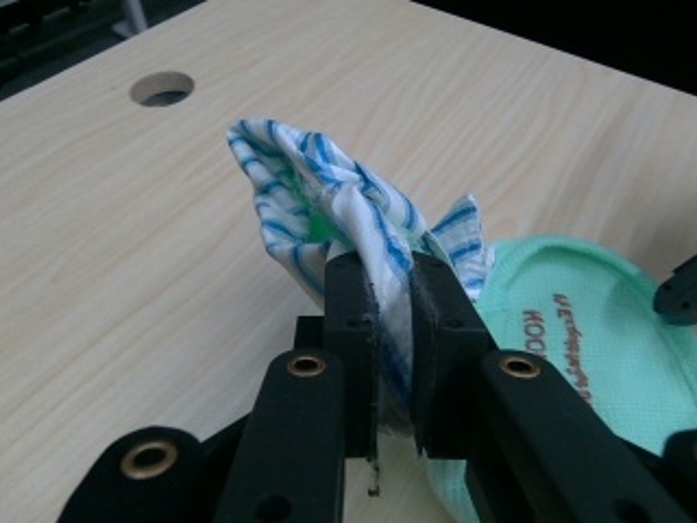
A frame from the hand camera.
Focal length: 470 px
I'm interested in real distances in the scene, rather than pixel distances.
Going straight from the spot at pixel 77,238 to the spot at pixel 55,271 covers 2.4 centimeters.
Out of the spot at pixel 55,271 and the spot at pixel 59,147, closest to the camera is the spot at pixel 55,271.
Along the optical axis, the spot at pixel 545,166 is offset behind the spot at pixel 162,332 by 8.6 centimeters.
The spot at pixel 312,103 and the spot at pixel 59,147 sit about 18.0 centimeters from each other.
